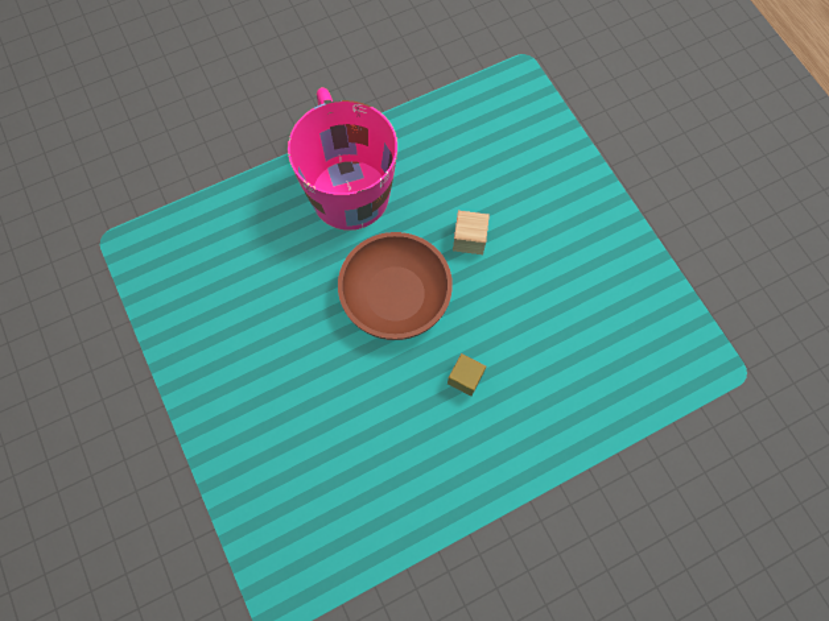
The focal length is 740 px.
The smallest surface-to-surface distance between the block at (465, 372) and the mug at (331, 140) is 13.5cm.
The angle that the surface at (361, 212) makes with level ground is 83°.
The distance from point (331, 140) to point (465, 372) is 22.2cm.
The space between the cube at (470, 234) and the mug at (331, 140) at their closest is 5.7cm.
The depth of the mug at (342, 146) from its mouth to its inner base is 7.5cm.
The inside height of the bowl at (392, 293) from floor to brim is 2.1cm.
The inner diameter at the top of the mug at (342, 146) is 8.0cm.
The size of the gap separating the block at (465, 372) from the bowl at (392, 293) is 3.1cm.
